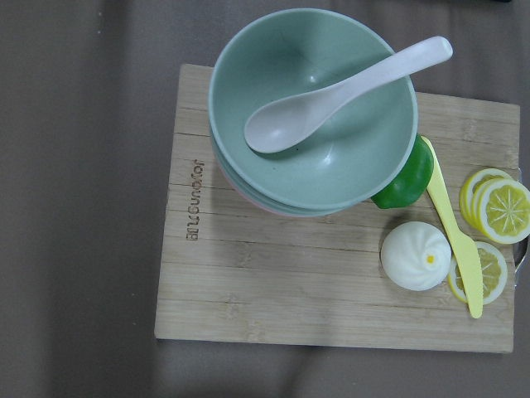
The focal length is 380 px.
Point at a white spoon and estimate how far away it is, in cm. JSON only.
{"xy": [282, 123], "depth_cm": 28.3}
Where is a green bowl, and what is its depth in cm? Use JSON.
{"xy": [291, 51], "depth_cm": 28.1}
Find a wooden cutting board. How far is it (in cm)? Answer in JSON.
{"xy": [260, 277], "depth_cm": 34.0}
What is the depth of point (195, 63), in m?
0.35
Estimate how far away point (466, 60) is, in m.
0.38
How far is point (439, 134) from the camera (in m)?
0.37
